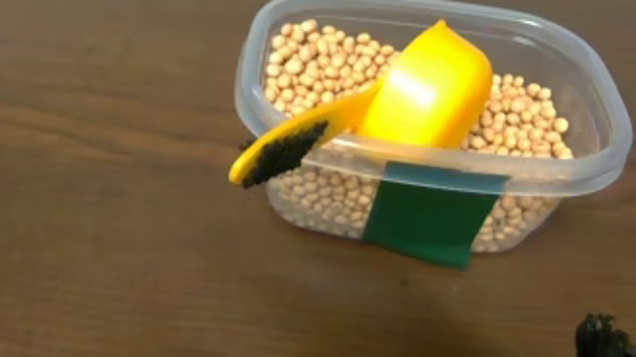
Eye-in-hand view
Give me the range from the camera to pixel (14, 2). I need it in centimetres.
~40.5 centimetres
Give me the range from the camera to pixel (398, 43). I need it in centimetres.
~32.1 centimetres
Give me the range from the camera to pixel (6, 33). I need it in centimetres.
~37.9 centimetres
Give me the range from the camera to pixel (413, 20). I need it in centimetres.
~31.5 centimetres
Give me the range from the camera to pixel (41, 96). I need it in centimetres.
~34.1 centimetres
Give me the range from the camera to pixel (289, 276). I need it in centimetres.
~28.0 centimetres
